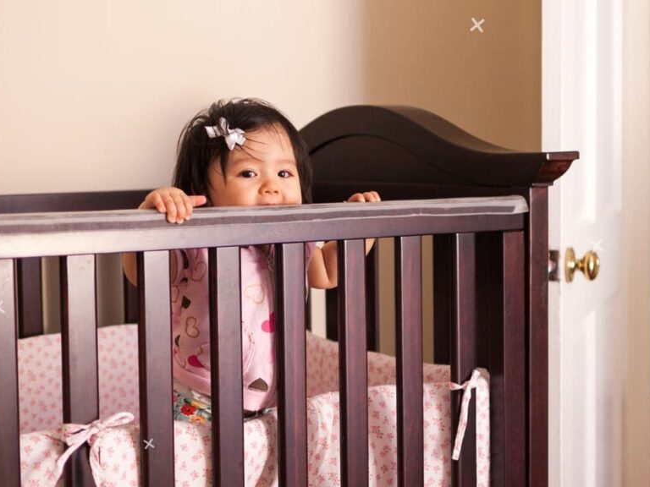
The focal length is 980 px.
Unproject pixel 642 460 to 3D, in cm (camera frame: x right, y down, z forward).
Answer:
(70, 48, 213)

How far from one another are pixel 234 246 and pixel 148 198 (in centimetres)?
11

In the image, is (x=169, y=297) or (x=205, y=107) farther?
(x=205, y=107)

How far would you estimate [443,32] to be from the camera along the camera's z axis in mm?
2418

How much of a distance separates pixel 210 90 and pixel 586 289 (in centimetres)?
86

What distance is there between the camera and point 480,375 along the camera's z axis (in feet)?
4.56

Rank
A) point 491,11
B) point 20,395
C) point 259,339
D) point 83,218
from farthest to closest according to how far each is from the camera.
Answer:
point 491,11
point 20,395
point 259,339
point 83,218

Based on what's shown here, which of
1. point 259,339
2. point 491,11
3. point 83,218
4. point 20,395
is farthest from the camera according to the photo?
point 491,11

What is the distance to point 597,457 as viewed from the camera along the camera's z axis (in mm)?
1871

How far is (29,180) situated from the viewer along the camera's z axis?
1.81m

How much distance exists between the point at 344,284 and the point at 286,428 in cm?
19

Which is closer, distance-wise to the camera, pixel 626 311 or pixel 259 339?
pixel 259 339

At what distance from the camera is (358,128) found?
1.75 m

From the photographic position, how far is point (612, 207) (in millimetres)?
1920

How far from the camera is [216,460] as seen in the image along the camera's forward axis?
1131 millimetres

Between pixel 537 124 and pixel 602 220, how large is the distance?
2.56 feet

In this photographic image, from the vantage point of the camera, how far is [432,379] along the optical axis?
1529 mm

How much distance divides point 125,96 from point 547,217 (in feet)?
2.98

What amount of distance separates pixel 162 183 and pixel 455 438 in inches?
35.4

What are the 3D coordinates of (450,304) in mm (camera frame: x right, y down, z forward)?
(173, 84, 1343)

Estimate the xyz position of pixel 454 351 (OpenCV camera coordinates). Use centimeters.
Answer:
(18, 15, 134)

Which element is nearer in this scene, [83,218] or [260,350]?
[83,218]

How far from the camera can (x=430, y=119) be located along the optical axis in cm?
159
